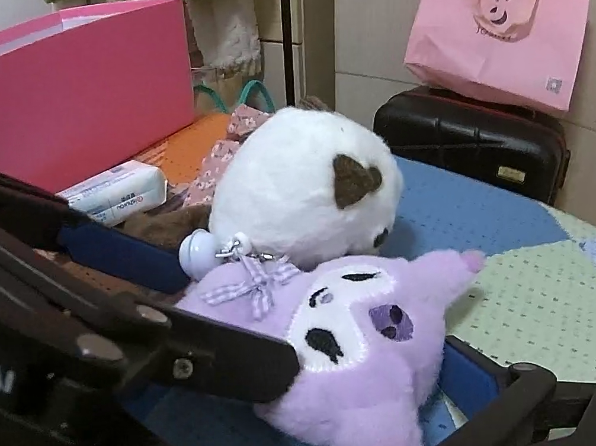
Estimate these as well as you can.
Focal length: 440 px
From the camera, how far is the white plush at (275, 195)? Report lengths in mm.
159
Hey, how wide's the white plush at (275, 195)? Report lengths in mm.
69
